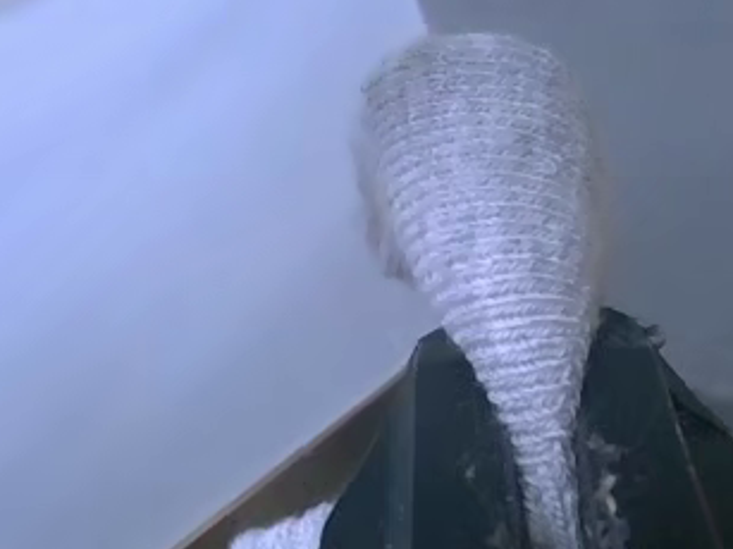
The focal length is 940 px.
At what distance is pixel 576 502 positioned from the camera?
6.9cm

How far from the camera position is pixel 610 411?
0.229 feet

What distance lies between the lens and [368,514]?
7.0 centimetres

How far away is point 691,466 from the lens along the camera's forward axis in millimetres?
66

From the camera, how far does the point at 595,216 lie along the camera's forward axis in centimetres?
8.7

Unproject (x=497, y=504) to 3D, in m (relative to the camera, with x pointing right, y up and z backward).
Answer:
(0.009, -0.016, -0.065)

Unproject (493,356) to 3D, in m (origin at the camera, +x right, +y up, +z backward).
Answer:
(0.011, -0.007, -0.077)

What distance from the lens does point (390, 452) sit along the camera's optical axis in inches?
2.85

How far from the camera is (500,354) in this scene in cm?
7.6

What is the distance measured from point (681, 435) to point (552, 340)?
0.52 inches

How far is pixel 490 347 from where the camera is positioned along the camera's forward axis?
0.077 metres

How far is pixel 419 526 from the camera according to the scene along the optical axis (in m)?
0.064

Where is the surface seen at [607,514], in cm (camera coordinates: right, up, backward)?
(1.7, -1.7, -6.3)
